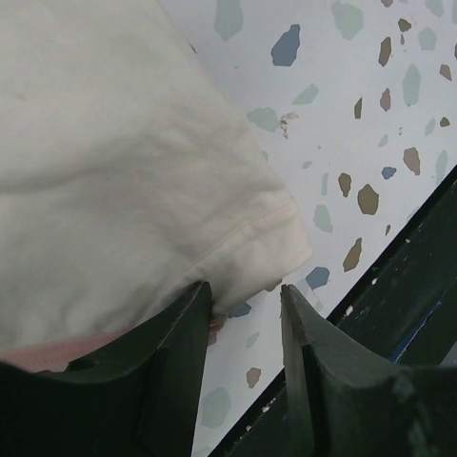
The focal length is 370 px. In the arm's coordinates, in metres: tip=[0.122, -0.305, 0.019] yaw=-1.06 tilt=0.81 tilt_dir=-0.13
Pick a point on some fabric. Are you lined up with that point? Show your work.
Fabric: at (113, 186)
Where the gripper would land, going straight down: (236, 287)
Offset right in the picture ≈ -0.044 m
Offset up in the picture ≈ 0.044 m
Picture right, in the arm's axes = (cos(yaw), sin(yaw)) = (cos(-1.06), sin(-1.06)) = (0.489, -0.872)
Picture up, in the arm's axes = (-sin(yaw), cos(yaw)) = (0.872, 0.489)
Move = offset right × picture right + offset up × picture up = -0.044 × (0.489, -0.872) + 0.044 × (0.872, 0.489) = (0.017, 0.060) m
New position = tip + move = (0.122, -0.305) + (0.017, 0.060) = (0.139, -0.245) m
Distance to move = √(0.017² + 0.060²) = 0.062 m
Lined up (within 0.02 m)? 0.062 ≥ 0.02, so no
